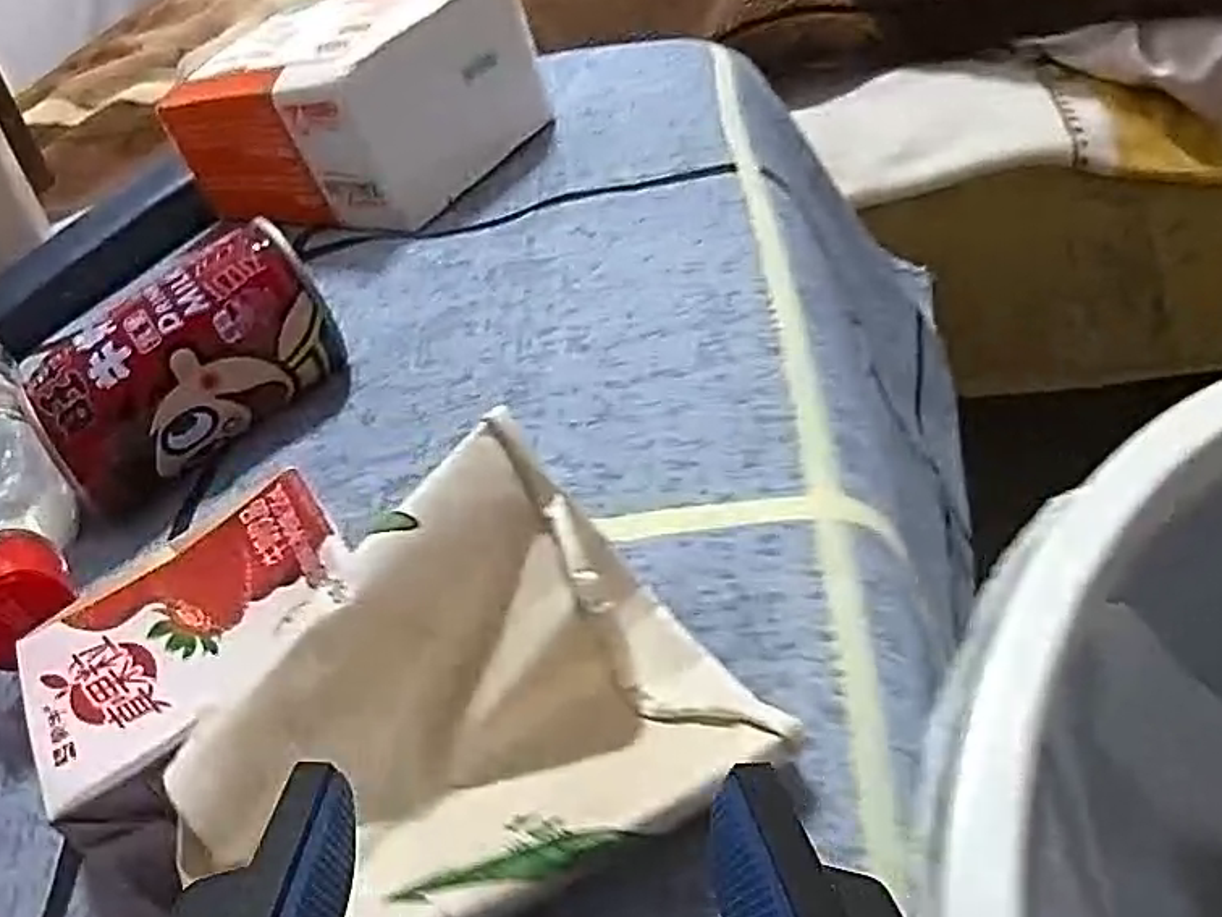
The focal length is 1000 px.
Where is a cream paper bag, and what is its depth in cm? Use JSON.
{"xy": [530, 705], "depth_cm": 16.1}
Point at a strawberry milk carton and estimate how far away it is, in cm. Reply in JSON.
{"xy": [159, 673], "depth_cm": 17.1}
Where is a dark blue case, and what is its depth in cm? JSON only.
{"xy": [94, 253], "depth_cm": 38.9}
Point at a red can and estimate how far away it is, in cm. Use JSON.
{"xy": [191, 382], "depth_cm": 25.2}
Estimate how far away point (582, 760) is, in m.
0.16
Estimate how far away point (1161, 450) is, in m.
0.16
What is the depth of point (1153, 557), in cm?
16.5
